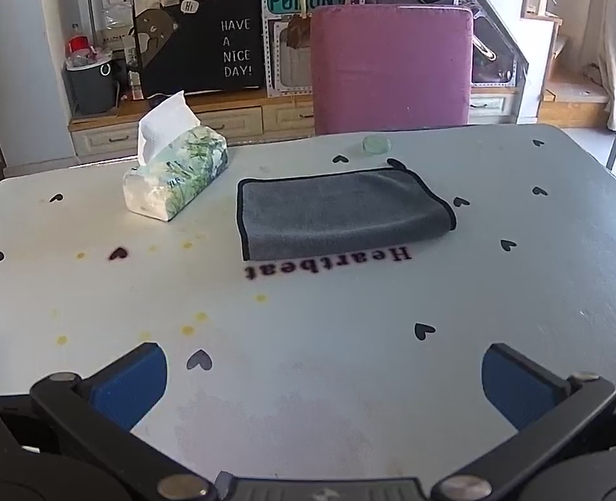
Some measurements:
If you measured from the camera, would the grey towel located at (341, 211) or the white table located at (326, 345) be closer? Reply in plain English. The white table is nearer the lens.
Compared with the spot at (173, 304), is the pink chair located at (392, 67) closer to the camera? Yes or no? no
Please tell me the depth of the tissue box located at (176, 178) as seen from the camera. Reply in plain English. Estimated at 68.9 centimetres.
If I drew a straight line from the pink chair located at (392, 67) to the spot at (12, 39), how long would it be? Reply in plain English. Somewhere around 180.7 centimetres.
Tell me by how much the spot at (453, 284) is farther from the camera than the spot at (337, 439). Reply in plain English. Just about 15.9 centimetres.
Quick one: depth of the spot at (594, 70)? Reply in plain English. I'd say 273.4 centimetres.
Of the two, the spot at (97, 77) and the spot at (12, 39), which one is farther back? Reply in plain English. That would be the spot at (97, 77).
